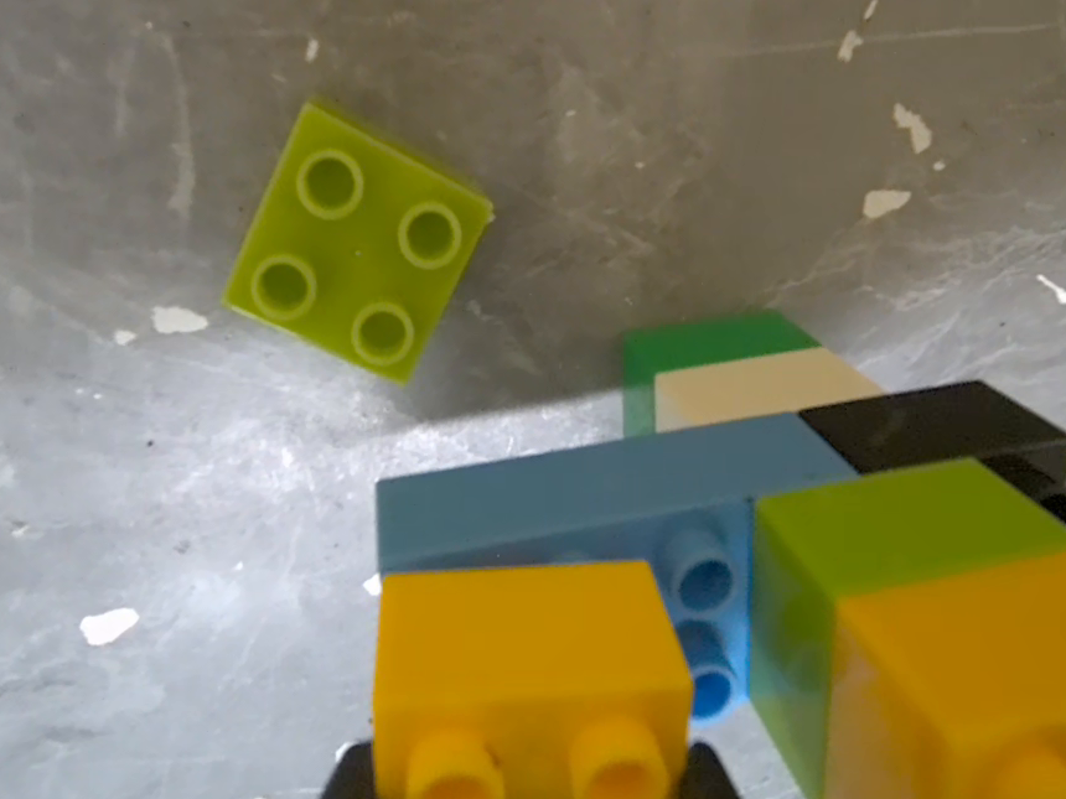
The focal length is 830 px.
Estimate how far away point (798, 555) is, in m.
0.098
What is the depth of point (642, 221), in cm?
15.4
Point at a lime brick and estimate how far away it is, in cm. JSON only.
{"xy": [368, 228], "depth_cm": 12.6}
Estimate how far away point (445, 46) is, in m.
0.138
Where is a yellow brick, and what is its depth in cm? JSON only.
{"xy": [533, 688], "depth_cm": 8.2}
